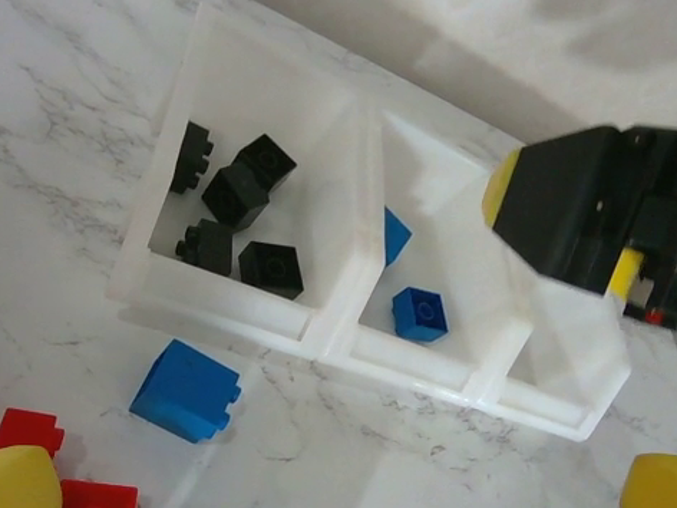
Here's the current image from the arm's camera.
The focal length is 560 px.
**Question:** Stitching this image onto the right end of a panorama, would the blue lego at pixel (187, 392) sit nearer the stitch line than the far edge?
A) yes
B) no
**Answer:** A) yes

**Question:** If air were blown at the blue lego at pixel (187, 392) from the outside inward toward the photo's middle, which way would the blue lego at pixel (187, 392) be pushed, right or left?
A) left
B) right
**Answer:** B) right

